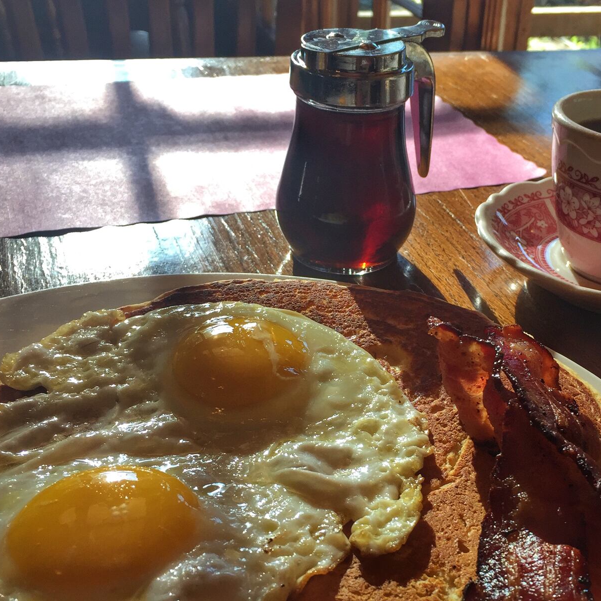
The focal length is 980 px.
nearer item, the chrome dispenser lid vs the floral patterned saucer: The chrome dispenser lid.
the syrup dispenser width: 7.0 centimeters.
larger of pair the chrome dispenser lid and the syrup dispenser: The syrup dispenser.
